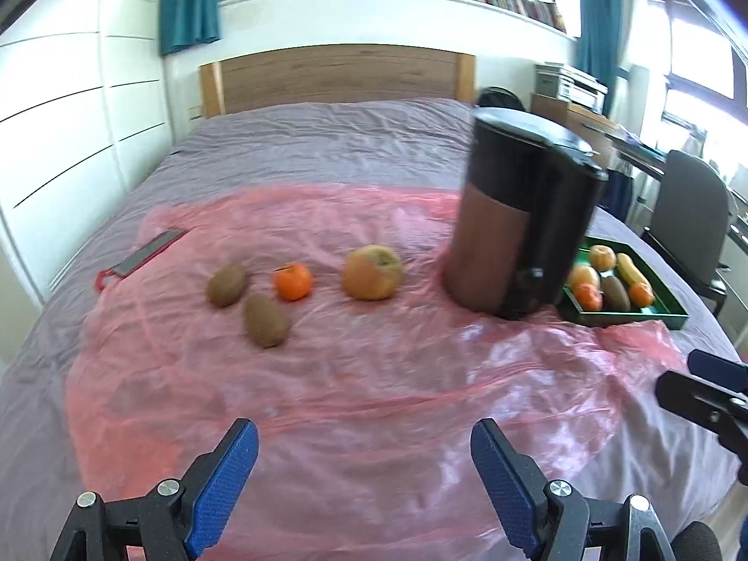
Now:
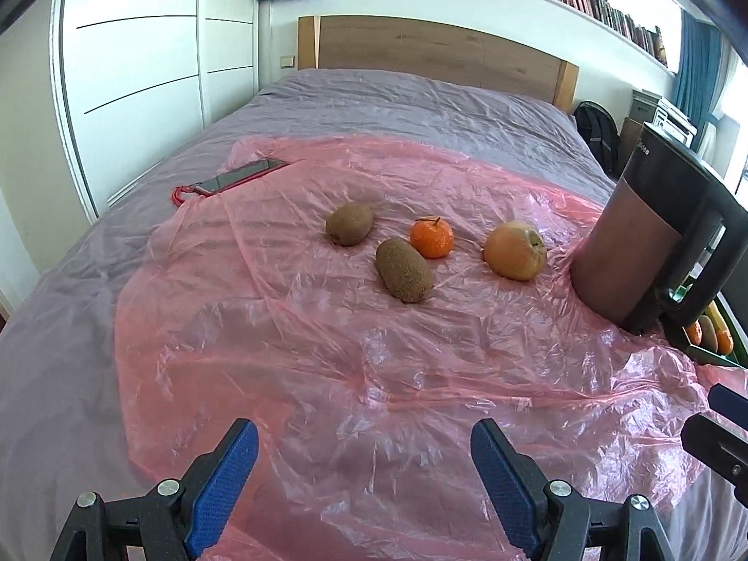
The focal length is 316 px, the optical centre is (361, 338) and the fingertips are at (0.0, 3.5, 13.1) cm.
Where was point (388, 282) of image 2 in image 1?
[251, 334]
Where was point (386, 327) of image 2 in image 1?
[245, 374]
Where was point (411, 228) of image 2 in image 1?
[274, 278]
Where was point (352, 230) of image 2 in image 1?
[225, 292]
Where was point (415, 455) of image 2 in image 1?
[268, 471]
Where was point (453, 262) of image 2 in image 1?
[313, 299]
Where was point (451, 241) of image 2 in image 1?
[309, 280]
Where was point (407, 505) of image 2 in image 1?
[264, 510]
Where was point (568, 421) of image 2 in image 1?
[415, 423]
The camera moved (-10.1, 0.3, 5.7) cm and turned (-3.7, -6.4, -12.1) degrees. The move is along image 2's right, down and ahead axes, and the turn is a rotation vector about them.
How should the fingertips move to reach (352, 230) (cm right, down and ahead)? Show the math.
Match in image 1: (225, 292)
Lens distortion: too large to triangulate
Depth ≈ 32.1 cm
Right of the camera ≈ -0.9 cm
Down from the camera ≈ -11.4 cm
From the fingertips = (right, down, depth) - fingertips = (-0.9, -11.4, 32.1) - (0.0, 3.5, 13.1) = (-0.9, -14.9, 19.0) cm
Between the fingers? no
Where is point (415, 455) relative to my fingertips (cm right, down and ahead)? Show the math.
Match in image 1: (268, 471)
Lens distortion: too large to triangulate
Depth ≈ 18.4 cm
Right of the camera ≈ 3.4 cm
Down from the camera ≈ 7.3 cm
From the fingertips = (right, down, depth) - fingertips = (3.4, 7.3, 18.4) - (0.0, 3.5, 13.1) = (3.4, 3.8, 5.3) cm
Between the fingers? no
